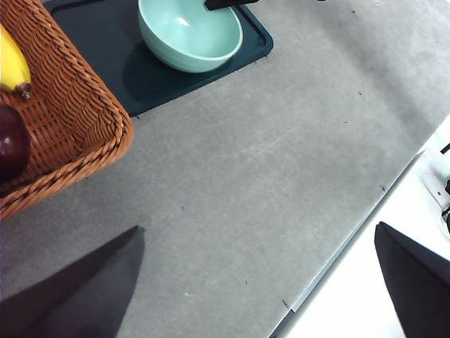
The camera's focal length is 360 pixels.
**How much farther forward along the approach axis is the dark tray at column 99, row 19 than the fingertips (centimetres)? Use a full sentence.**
Along the tool axis, the dark tray at column 99, row 19 sits beyond the tool tip by 34.7 cm.

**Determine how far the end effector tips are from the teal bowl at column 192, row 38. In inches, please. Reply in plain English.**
Straight-line range from the fingertips to the teal bowl at column 192, row 38: 15.6 in.

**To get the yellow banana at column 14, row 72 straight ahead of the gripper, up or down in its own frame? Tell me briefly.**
Shift up.

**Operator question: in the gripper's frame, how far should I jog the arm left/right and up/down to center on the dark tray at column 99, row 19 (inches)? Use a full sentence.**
Move the gripper 7.5 in to the left and 2.4 in up.

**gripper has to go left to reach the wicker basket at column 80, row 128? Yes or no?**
Yes

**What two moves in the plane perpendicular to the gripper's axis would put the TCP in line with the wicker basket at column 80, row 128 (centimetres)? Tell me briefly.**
Move 16.7 cm to the left and 3.1 cm down.

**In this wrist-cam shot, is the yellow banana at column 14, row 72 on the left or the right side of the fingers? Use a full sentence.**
To grasp the yellow banana at column 14, row 72, the jaws have to slide left.

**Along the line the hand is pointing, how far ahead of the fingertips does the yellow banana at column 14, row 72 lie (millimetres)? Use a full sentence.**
Measured along the approach axis, the fingertips are short of the yellow banana at column 14, row 72 by 206 mm.

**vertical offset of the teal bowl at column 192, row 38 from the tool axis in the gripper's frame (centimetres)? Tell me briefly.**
It's 3.8 cm up.

